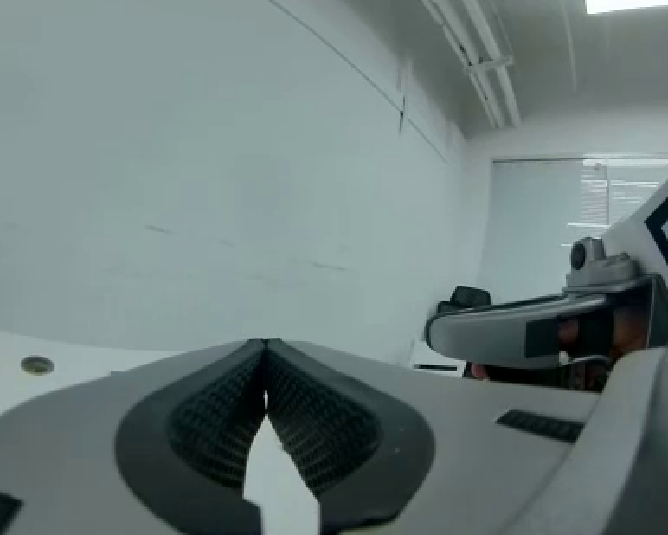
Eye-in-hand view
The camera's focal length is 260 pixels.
the spot at 49,288 compared to the spot at 191,38, nearer: The spot at 49,288.
camera-to-spot at 445,87 distance: 204.5 centimetres.
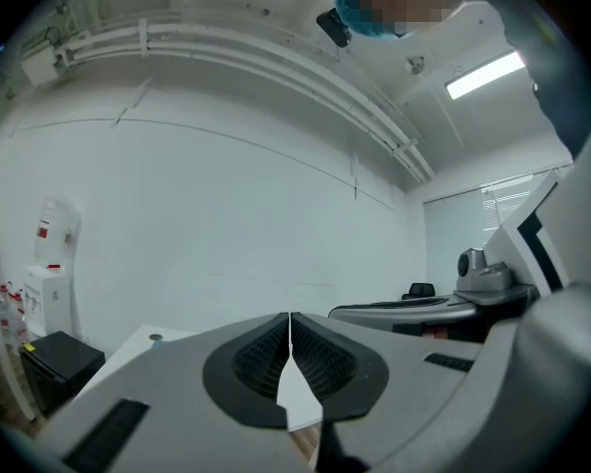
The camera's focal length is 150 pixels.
the spot at 416,193 compared to the spot at 341,243, nearer: The spot at 341,243.
camera-to-spot at 208,145 distance: 95.1 centimetres.
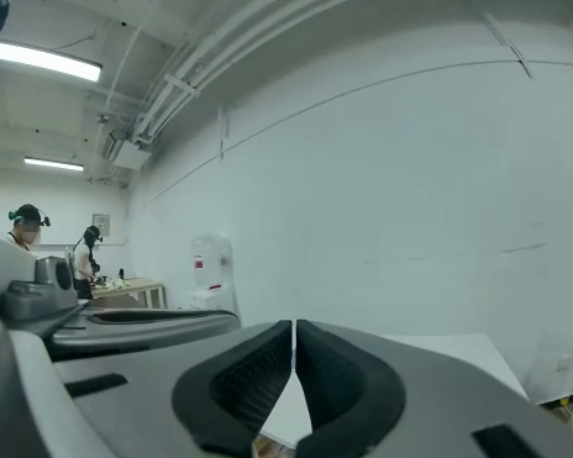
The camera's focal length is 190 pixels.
the spot at 187,216 compared to the spot at 164,161, nearer: The spot at 187,216.
camera-to-spot at 294,154 distance: 123.8 centimetres.
